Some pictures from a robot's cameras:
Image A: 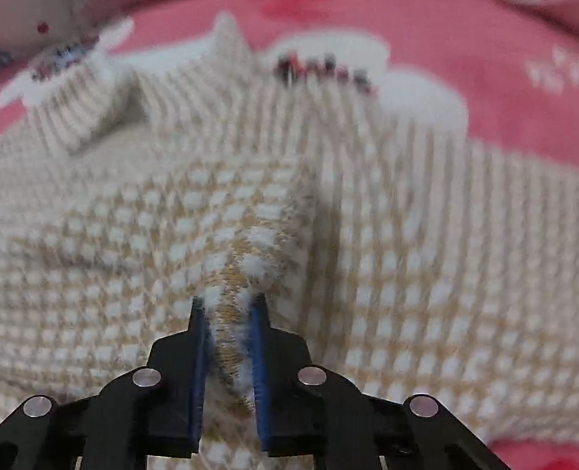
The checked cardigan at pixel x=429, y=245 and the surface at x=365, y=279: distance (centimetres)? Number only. 4.4
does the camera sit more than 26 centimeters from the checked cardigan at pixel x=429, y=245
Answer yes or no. No
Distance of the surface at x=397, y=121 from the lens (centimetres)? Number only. 24.9
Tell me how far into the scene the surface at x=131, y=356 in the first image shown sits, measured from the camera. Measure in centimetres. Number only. 16.0
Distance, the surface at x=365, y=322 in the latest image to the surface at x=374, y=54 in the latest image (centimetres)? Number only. 24.1
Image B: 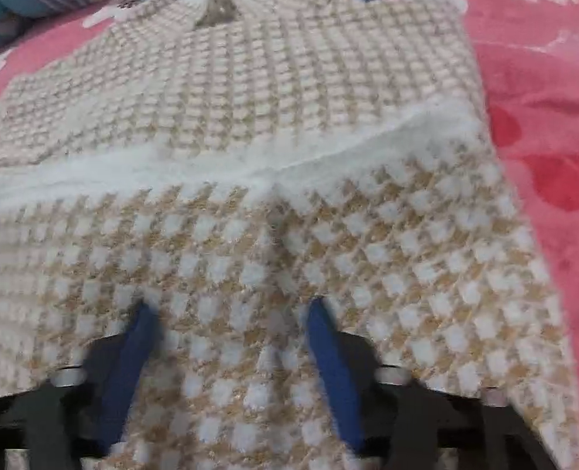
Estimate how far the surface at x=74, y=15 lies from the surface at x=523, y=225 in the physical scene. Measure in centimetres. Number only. 77.0
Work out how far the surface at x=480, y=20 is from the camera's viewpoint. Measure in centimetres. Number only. 25.6
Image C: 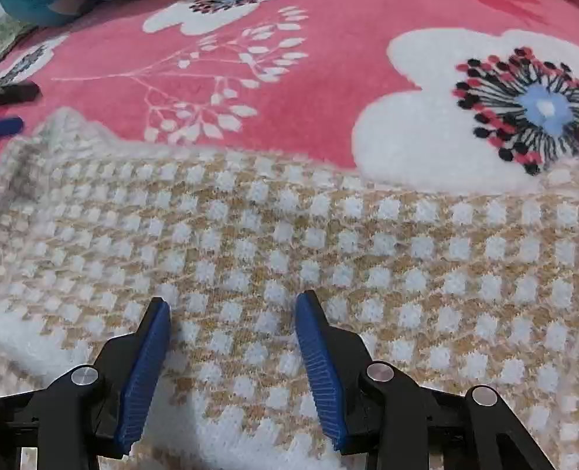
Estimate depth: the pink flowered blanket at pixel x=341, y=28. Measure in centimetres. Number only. 25.8
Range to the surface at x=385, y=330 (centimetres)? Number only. 11.2
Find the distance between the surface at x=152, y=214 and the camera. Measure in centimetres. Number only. 14.2
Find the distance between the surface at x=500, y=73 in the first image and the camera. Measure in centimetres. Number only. 27.3
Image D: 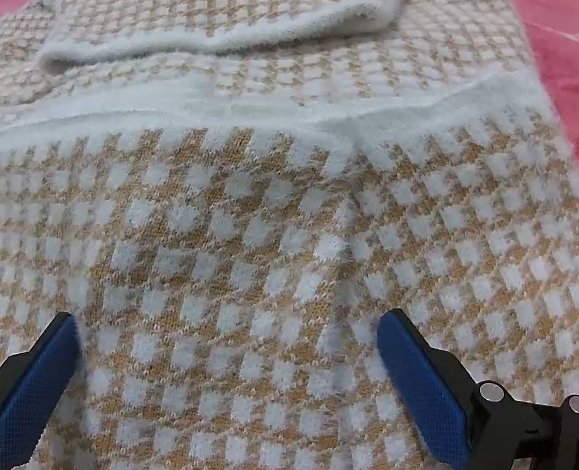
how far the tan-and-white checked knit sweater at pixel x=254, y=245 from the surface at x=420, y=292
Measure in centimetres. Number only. 5.3
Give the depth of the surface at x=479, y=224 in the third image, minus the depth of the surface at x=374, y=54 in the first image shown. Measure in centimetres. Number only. -17.8
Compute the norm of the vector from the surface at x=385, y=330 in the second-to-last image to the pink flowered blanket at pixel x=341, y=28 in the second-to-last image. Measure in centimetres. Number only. 24.6
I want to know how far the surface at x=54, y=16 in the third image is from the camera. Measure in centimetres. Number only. 53.5
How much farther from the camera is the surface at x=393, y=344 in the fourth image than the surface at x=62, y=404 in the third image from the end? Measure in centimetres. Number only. 3.7
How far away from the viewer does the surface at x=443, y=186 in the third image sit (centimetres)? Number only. 15.3
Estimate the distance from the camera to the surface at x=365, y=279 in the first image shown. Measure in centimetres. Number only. 18.6
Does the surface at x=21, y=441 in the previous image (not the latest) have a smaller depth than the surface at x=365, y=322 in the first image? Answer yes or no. Yes
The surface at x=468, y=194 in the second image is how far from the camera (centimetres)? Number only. 11.9
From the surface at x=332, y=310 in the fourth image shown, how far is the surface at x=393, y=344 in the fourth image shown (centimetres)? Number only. 2.0
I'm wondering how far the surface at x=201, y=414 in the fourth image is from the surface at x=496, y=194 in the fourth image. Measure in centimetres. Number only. 11.4
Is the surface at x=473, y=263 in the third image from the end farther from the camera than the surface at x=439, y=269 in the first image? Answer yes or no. No
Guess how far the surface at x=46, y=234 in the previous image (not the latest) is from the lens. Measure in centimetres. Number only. 15.2
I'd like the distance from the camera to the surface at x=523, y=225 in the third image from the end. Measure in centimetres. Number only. 11.0
